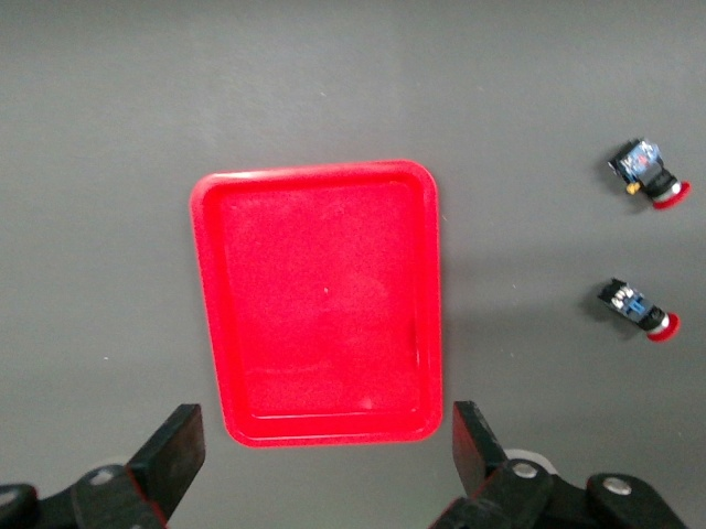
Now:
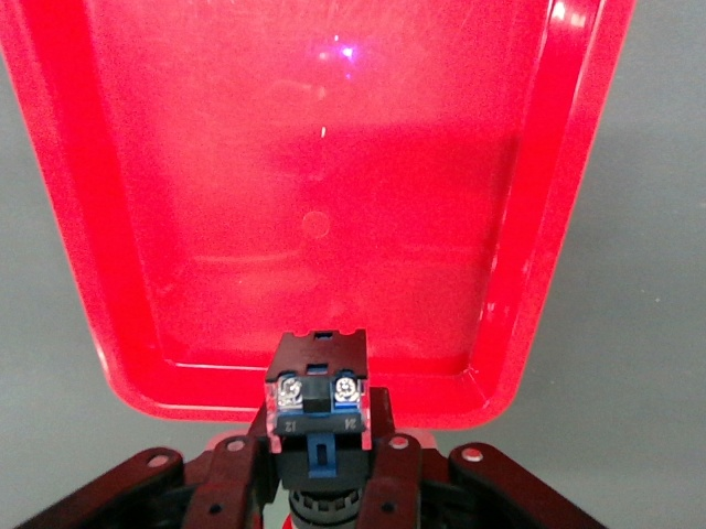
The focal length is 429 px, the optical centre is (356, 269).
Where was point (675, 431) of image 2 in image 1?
[557, 439]
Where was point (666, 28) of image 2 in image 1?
[464, 234]
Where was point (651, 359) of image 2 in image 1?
[522, 391]
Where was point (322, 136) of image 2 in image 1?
[324, 292]
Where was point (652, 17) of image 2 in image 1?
[456, 231]
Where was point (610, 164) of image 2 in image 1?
[460, 290]
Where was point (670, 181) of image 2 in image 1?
[492, 295]
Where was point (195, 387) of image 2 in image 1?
[268, 429]
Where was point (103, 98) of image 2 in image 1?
[229, 287]
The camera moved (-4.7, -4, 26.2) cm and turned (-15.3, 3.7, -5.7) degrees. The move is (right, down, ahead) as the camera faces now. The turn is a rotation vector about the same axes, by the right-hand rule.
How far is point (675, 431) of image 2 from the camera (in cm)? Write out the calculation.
Same point in image 1: (557, 439)
Lens distortion: small
Corrected for the turn = (557, 439) rotated by (15.3, -3.7, 5.7) degrees = (501, 330)
Disparity in x = 501 - 675 = -174 px
Pixels from centre = 501 - 356 = 145 px
Depth = (focal length * move right - pixels from centre * move ahead) / disparity = (429 * (-4.7) - 145 * 26.2) / (-174) = (-2016.3 - 3799) / (-174) = -5815.3 / (-174) = 33.4 cm
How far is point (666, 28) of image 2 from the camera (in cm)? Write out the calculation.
Same point in image 1: (464, 234)
Lens distortion: small
Corrected for the turn = (464, 234) rotated by (15.3, -3.7, 5.7) degrees = (449, 125)
Disparity in x = 449 - 666 = -217 px
Pixels from centre = 449 - 356 = 93 px
Depth = (focal length * move right - pixels from centre * move ahead) / disparity = (429 * (-4.7) - 93 * 26.2) / (-217) = (-2016.3 - 2436.6) / (-217) = -4452.9 / (-217) = 20.5 cm
